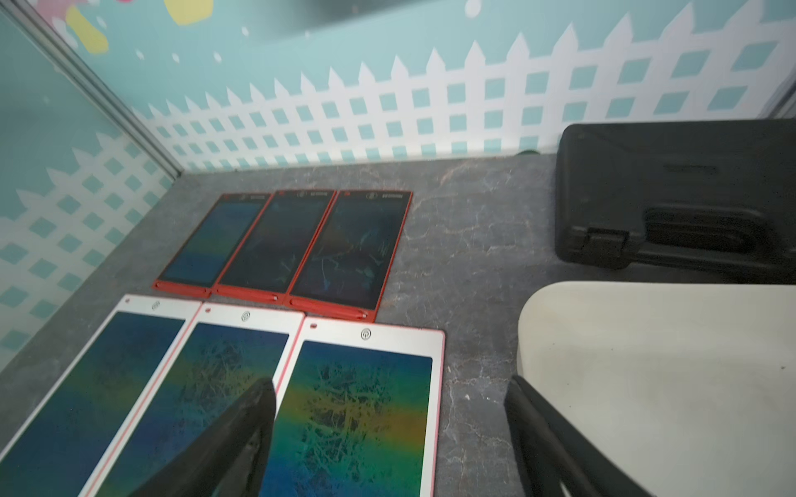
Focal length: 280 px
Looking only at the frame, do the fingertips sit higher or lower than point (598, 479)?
Higher.

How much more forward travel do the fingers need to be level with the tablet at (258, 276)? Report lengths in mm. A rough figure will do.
Around 313 mm.

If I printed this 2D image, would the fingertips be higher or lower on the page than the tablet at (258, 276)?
Lower.

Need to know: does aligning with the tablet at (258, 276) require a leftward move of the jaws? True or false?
True.

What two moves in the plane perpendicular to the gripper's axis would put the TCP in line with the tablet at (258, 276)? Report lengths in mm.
Left 218 mm, down 161 mm.

